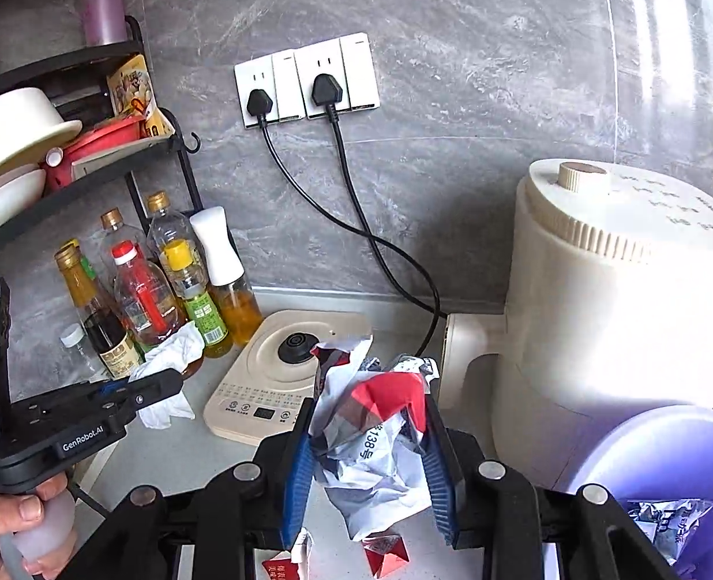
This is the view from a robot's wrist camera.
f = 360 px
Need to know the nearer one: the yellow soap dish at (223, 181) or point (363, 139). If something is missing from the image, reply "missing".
missing
